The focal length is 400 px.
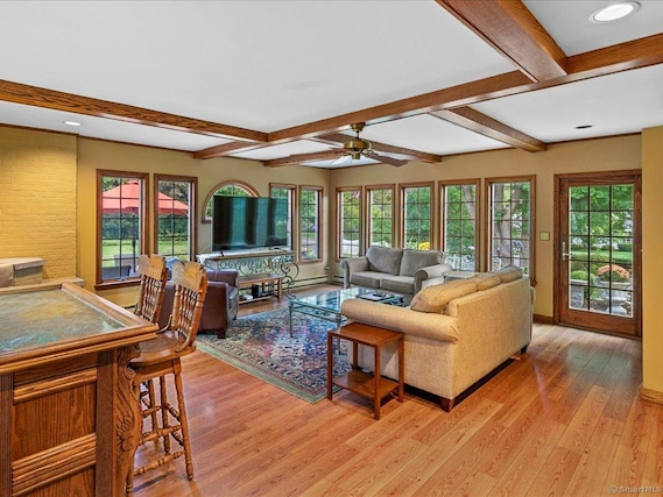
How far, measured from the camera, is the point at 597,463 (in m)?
2.36

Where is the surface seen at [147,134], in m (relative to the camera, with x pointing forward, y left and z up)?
(5.17, 2.37, 1.47)

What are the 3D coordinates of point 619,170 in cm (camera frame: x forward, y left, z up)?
(487, -361, 98)

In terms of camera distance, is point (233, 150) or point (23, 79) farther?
point (233, 150)

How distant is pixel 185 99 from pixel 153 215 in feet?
9.41

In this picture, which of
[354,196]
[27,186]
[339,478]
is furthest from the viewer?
[354,196]

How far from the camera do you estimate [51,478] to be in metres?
1.33

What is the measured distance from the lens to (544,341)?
15.5 feet

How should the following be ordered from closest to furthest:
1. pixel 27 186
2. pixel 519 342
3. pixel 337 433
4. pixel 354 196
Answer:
pixel 337 433 < pixel 519 342 < pixel 27 186 < pixel 354 196

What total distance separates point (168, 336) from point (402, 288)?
433 centimetres

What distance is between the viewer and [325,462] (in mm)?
2408

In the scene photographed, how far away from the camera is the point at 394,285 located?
627 cm

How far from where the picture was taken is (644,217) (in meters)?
3.18

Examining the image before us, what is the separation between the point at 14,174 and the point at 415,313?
4844 mm

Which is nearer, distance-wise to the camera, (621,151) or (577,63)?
(577,63)

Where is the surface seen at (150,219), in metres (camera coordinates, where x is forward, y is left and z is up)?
(6.02, 2.71, 0.44)

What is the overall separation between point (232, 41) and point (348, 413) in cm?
269

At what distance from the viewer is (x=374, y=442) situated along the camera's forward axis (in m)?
2.61

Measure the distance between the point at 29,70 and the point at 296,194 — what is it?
210 inches

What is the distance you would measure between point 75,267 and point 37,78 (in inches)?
111

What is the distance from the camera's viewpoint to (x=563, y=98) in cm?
347

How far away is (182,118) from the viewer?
4.30m

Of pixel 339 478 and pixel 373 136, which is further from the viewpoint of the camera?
pixel 373 136
